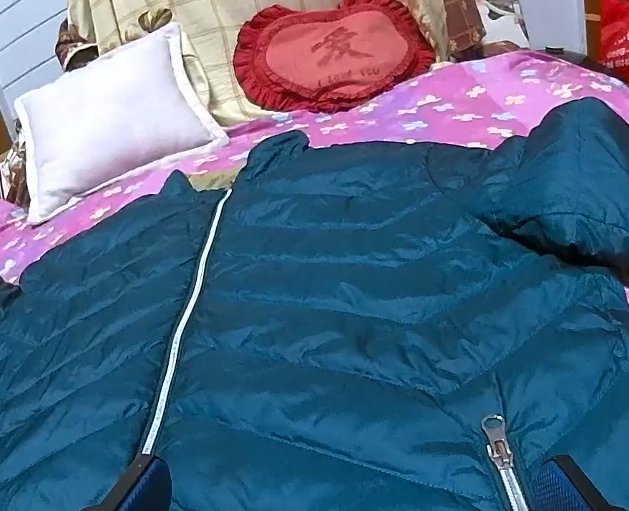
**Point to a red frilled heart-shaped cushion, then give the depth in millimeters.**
column 337, row 49, 954 mm

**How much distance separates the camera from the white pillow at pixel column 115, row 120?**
It's 806 mm away.

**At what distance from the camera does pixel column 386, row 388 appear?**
About 201 mm from the camera.

